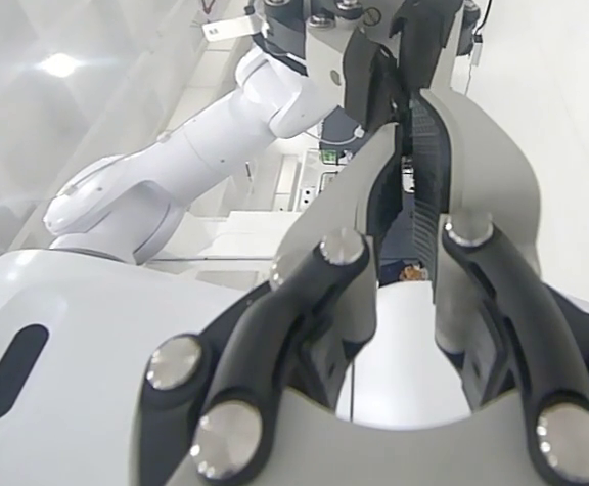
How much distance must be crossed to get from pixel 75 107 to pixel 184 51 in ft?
6.525

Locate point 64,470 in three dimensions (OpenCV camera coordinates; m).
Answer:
(-0.150, 0.147, 0.427)

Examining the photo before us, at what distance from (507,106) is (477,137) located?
2.988 meters

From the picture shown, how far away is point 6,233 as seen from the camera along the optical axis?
5.772m

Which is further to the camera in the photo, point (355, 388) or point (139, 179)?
point (139, 179)

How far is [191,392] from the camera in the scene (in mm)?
79

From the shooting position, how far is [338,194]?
0.105 metres

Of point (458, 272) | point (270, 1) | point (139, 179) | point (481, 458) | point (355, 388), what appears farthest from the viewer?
point (139, 179)

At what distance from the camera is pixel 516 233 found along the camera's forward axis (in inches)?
3.50

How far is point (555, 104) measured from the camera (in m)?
1.928

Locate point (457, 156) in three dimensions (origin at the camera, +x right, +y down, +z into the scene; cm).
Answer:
(3.6, -1.9, 9.5)

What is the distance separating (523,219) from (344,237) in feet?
0.123

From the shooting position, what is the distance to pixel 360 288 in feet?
0.286

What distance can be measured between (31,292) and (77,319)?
5.0cm

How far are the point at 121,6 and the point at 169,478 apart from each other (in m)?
7.105

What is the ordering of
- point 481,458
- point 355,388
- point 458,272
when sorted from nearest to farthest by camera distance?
point 481,458, point 458,272, point 355,388

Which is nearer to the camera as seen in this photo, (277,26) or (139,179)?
(277,26)

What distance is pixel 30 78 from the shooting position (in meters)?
5.364

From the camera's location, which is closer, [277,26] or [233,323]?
[233,323]

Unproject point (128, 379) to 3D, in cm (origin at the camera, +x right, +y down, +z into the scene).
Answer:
(-12.5, 9.9, 45.9)

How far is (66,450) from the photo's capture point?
0.431 m

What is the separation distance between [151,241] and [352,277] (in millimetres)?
581

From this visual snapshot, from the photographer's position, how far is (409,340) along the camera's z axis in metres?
0.418
